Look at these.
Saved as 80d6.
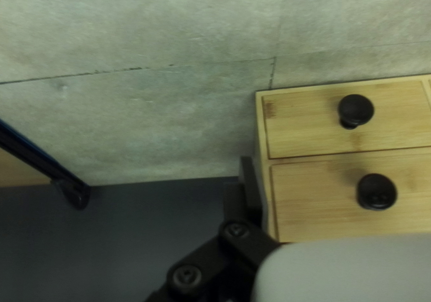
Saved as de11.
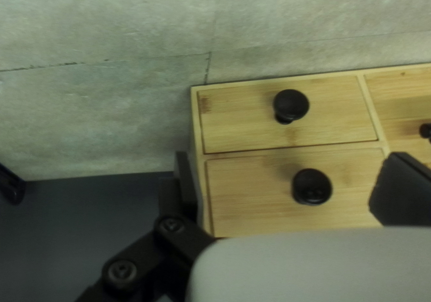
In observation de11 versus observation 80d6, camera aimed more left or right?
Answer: Right
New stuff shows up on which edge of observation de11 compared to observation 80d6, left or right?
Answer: Right
